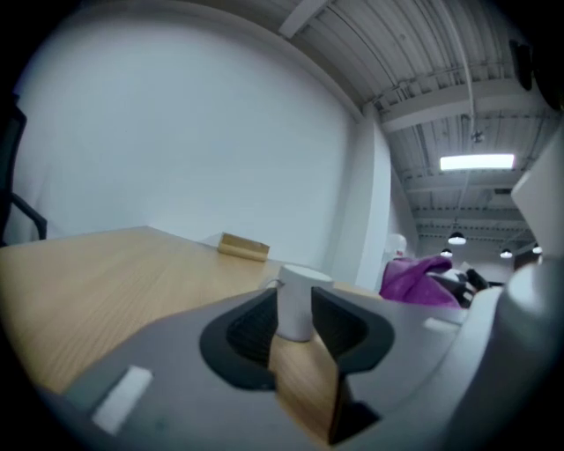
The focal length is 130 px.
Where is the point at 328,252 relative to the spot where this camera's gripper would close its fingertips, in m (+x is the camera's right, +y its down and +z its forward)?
(0.315, 0.183, 0.930)

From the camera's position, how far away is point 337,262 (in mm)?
1055

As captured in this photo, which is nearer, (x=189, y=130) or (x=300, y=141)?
(x=189, y=130)

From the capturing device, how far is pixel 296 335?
138mm

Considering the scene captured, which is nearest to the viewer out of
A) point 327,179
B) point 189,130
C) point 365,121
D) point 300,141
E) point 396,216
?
point 189,130

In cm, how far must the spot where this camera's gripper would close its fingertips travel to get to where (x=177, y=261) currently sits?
32.2

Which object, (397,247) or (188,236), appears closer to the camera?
(188,236)

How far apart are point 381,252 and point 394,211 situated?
147.4 centimetres

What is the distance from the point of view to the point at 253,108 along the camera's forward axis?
0.64m

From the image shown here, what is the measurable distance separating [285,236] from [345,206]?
2.192ft

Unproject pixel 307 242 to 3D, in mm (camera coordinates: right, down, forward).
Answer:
(130, 135, 912)

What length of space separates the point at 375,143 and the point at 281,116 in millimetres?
962

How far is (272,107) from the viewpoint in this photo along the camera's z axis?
71.0 cm

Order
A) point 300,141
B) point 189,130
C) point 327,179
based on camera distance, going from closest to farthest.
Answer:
1. point 189,130
2. point 300,141
3. point 327,179

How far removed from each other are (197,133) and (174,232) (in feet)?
1.59

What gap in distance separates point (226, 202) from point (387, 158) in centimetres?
169.5

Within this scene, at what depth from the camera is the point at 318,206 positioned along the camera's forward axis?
3.141ft

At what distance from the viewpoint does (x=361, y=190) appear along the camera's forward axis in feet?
3.46

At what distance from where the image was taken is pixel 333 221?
1.06 metres

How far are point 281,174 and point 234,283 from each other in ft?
2.19

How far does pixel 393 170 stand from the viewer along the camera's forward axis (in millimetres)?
1805

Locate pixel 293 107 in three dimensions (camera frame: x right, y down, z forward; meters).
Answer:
(0.040, -0.861, 0.797)

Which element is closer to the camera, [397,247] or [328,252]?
[328,252]

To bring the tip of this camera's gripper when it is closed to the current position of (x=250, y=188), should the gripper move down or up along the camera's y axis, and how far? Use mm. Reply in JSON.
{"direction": "up", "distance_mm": 241}

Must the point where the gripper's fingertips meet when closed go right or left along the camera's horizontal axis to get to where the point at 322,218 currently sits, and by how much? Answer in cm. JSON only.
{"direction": "right", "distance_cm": 24.5}

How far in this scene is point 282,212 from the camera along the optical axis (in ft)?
2.61

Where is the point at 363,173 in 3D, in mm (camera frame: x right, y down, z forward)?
(683, -450, 1078)
